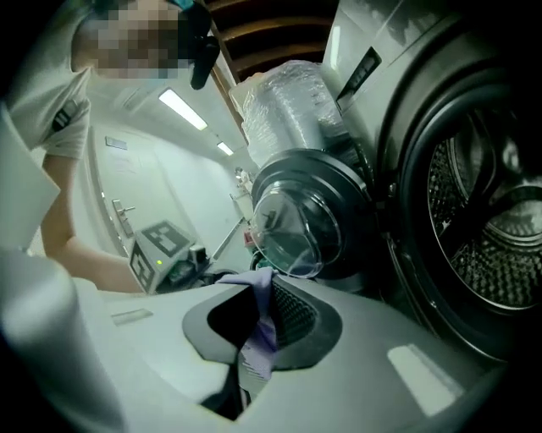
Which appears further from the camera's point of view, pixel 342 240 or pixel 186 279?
pixel 342 240

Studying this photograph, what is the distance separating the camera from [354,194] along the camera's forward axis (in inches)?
9.92

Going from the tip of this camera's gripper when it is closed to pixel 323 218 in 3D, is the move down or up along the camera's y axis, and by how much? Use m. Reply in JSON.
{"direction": "up", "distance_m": 0.043}

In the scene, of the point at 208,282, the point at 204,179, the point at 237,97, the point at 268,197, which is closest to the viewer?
the point at 208,282

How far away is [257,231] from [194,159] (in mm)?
2898

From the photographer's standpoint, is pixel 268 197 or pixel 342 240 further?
pixel 268 197

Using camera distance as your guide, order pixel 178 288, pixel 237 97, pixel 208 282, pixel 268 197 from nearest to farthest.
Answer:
pixel 178 288, pixel 208 282, pixel 268 197, pixel 237 97

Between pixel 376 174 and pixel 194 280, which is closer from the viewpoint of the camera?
pixel 194 280

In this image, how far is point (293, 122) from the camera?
0.407 m

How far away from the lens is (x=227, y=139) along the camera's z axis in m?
3.551

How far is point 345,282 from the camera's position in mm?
486

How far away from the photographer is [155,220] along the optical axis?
108.1 cm

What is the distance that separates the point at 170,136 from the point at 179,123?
356mm

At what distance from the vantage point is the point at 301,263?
1.108 feet

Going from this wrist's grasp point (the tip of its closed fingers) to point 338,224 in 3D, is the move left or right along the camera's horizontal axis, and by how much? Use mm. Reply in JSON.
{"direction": "right", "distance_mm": 178}

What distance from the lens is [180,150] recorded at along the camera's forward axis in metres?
2.043

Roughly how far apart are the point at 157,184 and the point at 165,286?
1759mm

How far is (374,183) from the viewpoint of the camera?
24.1cm

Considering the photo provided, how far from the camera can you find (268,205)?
38.0 cm

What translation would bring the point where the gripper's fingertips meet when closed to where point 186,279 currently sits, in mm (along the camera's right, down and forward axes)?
(-99, 31, 31)

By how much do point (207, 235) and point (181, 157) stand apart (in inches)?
60.69

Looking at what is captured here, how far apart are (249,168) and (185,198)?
3.208 metres

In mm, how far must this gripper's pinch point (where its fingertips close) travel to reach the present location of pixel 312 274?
275

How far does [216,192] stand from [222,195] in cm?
29.8

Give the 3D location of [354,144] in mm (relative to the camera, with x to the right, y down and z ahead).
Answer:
(212, -176, 261)

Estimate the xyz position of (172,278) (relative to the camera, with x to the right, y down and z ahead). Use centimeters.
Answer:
(-11.5, 7.6, 12.1)

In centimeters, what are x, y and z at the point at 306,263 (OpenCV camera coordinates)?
(10.0, 13.0, 32.0)
